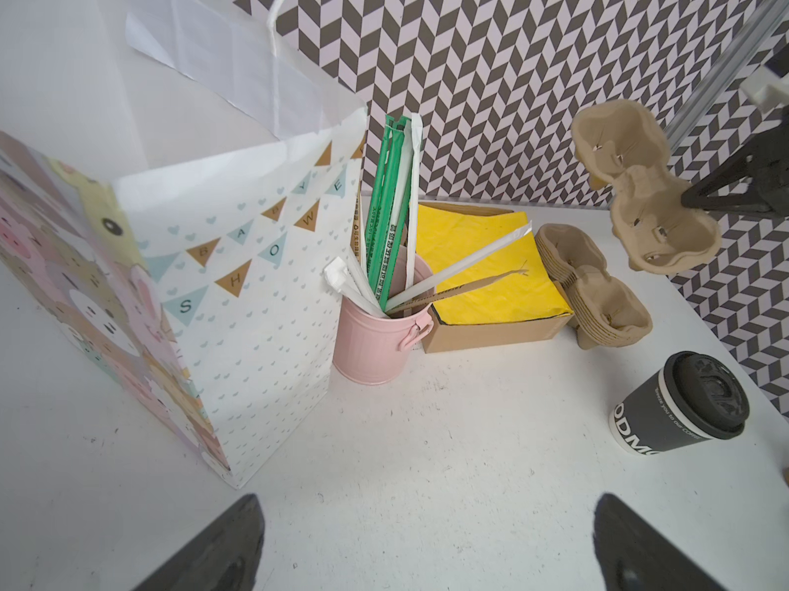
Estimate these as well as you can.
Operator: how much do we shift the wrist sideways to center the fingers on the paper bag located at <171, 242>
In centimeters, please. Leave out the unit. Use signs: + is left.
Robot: 7.8
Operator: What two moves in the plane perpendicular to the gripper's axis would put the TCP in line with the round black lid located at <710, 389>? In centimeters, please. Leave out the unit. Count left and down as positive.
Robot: [-29.6, 11.9]
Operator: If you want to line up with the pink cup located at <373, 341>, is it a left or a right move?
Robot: left
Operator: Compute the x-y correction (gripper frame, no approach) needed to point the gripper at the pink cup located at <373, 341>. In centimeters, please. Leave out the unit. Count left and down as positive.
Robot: [4.2, 7.1]
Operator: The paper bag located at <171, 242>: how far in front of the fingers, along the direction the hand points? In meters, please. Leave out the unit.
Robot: 0.044
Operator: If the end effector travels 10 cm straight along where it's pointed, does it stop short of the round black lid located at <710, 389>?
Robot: yes
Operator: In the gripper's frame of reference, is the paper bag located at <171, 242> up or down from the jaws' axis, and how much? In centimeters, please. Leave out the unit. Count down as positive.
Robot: -6.2
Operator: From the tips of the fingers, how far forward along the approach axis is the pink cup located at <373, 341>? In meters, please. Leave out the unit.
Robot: 0.217
